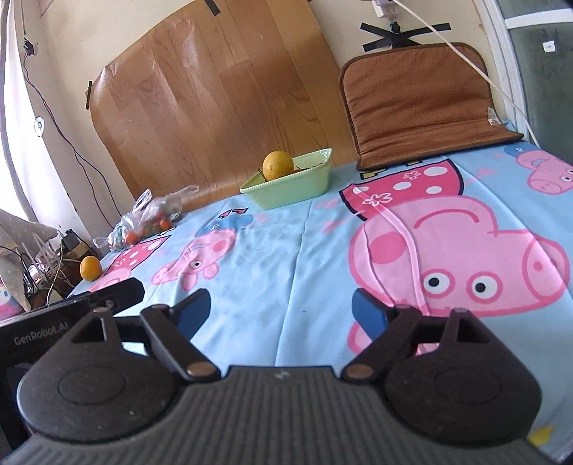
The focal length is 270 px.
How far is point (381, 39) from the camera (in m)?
0.459
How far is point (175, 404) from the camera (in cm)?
4.6
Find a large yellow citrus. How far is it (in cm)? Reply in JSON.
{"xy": [277, 165], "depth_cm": 49.9}
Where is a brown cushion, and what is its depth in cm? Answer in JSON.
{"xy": [414, 102], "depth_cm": 50.0}
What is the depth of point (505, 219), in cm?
20.9
